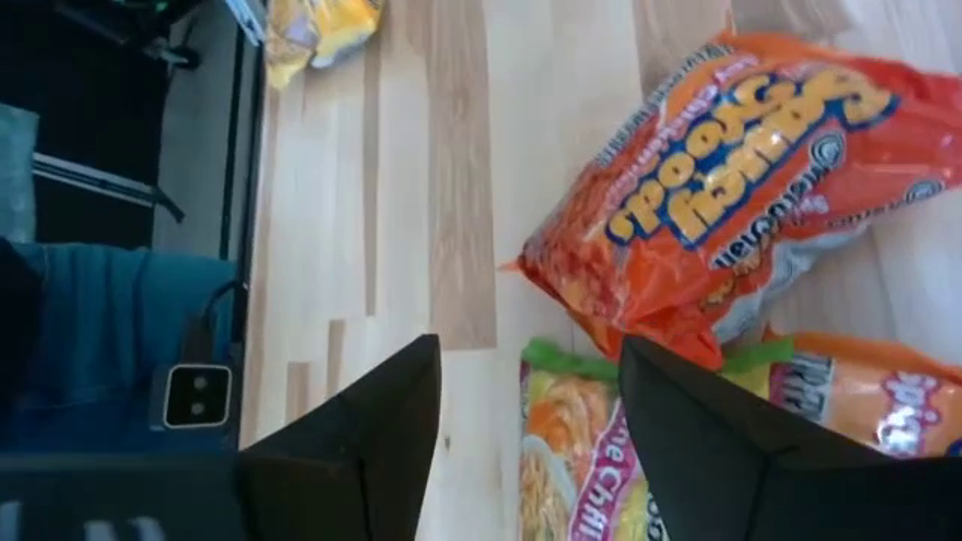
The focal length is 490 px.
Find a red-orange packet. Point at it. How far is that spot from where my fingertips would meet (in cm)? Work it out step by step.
Where the fingertips would meet: pixel (533, 355), depth ≈ 10.9 cm
Red-orange packet: pixel (792, 137), depth ≈ 14.1 cm
Ahead = object depth - fingertip depth = 14.1 - 10.9 = 3.2 cm
Right of the fingertips ≈ 8.0 cm
Down from the fingertips ≈ -5.8 cm
Distance = √(ahead² + right² + down²) = √(3.2² + 8.0² + (-5.8)²) = 10.4 cm
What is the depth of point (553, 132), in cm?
26.0
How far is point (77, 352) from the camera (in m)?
0.578
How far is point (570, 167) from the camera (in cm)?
25.2
